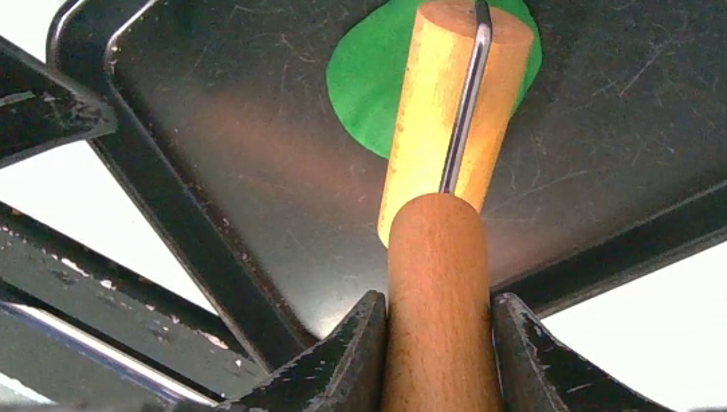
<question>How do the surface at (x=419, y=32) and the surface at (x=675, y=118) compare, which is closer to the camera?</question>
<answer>The surface at (x=419, y=32), by the look of it.</answer>
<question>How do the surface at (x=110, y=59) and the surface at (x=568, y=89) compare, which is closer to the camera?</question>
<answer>The surface at (x=568, y=89), by the look of it.</answer>
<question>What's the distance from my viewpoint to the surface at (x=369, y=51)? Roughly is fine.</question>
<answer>Estimated at 27 cm.</answer>
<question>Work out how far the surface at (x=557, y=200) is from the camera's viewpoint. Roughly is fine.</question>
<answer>Depth: 27 cm.</answer>
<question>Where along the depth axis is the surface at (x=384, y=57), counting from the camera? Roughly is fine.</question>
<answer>The depth is 27 cm.</answer>
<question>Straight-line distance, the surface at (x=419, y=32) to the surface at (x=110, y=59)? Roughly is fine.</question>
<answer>Estimated: 20 cm.</answer>
